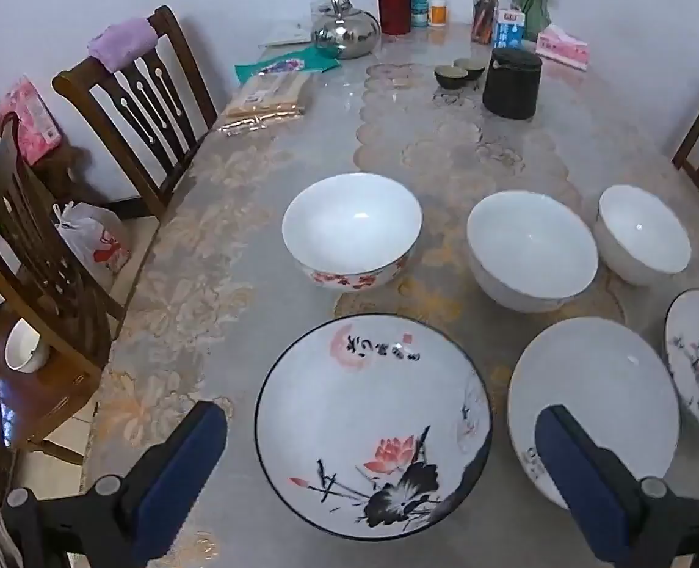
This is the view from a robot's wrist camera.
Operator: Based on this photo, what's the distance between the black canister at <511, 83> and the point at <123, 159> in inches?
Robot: around 32.7 inches
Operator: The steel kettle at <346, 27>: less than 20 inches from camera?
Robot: no
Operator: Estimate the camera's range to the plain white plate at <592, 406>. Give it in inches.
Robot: around 10.5 inches
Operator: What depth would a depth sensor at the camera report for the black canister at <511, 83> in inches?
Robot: around 18.7 inches
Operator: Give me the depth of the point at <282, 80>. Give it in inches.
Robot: around 23.4 inches
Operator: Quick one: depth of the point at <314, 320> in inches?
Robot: around 13.9 inches
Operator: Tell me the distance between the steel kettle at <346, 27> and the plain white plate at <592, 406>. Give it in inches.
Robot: around 30.6 inches
